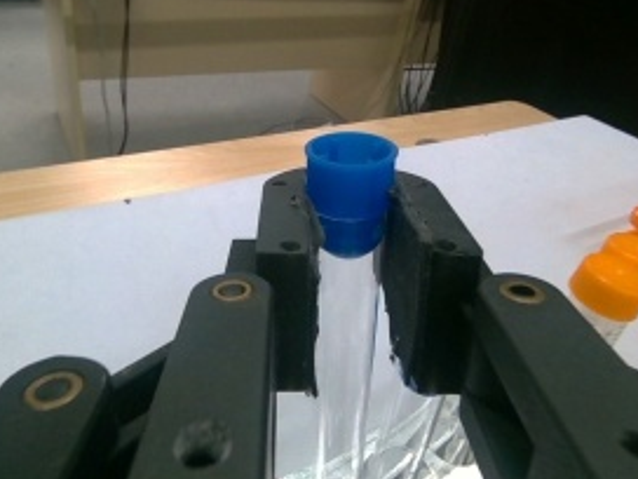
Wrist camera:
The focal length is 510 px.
### What would the blue cap at (350, 193) measure tip to tip?
25 millimetres

### how far away is the blue cap at (350, 193) from the camera in this shot
95 millimetres

### How wide is the blue cap at (350, 193), so I know how far to open the claw?
16 millimetres

